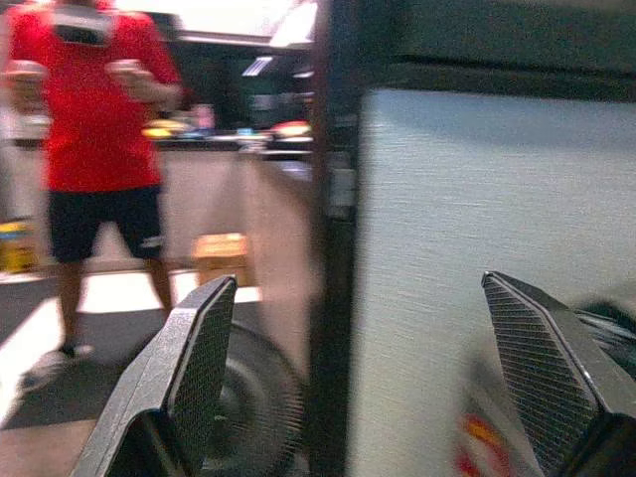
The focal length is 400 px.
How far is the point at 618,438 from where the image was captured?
0.067 m

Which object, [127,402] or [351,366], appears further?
[351,366]

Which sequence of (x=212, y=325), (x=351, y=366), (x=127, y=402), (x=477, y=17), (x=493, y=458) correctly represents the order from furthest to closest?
(x=351, y=366)
(x=477, y=17)
(x=493, y=458)
(x=212, y=325)
(x=127, y=402)

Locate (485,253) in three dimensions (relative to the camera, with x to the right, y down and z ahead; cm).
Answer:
(19.3, 2.4, 46.6)

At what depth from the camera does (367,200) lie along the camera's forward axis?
1.344 feet

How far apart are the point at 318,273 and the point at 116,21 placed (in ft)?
3.527

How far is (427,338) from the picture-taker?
0.480m

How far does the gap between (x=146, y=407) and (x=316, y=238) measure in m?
0.395

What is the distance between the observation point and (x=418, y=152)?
1.335 ft

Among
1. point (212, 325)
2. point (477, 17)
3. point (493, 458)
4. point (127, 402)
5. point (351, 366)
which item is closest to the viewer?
point (127, 402)

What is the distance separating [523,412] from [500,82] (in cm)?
39.2

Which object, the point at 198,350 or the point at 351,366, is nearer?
the point at 198,350

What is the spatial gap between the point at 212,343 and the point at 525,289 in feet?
0.242

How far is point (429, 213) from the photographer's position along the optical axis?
0.431 m

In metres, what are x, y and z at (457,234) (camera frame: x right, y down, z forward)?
(0.155, 0.001, 0.448)

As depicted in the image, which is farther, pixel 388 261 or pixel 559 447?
pixel 388 261

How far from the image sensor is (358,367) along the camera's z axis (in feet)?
1.531

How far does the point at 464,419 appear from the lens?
361 mm

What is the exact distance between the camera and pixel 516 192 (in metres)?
0.452

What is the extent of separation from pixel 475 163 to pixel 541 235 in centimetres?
13.6

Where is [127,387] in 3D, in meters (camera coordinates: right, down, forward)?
(-0.033, 0.027, 0.069)

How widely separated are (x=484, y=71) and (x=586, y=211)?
9.10 inches

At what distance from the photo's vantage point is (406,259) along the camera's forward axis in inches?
17.37
